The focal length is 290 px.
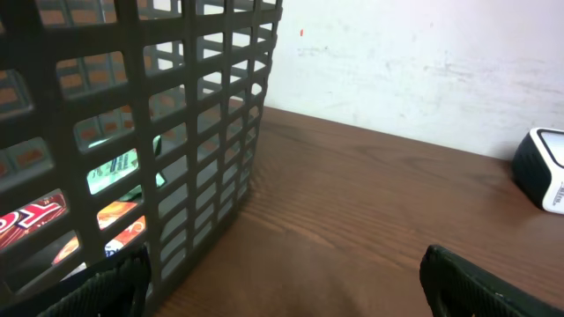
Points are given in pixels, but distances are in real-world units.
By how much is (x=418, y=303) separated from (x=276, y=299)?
136 millimetres

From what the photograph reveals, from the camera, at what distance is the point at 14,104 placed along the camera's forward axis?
0.934 ft

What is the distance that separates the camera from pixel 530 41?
0.458m

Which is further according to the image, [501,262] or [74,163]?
[501,262]

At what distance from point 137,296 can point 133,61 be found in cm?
8.8

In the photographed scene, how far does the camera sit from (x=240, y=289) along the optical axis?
0.264 metres

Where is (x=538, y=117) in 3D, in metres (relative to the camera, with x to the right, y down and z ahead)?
(0.451, -0.073, 0.502)

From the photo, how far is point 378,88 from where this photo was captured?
1.849 ft

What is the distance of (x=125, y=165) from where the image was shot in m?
0.302

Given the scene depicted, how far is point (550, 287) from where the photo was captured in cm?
30.4

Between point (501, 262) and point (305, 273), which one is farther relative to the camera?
point (501, 262)

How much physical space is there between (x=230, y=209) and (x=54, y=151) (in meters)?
0.214

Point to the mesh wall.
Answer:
[204, 106]

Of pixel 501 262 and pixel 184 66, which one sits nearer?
pixel 184 66

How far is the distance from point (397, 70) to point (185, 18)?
0.491 meters

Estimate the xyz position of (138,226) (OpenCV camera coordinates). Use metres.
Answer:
(-0.121, 0.057, 0.237)

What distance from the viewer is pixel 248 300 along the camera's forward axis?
256mm

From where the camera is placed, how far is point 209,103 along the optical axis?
0.589 feet
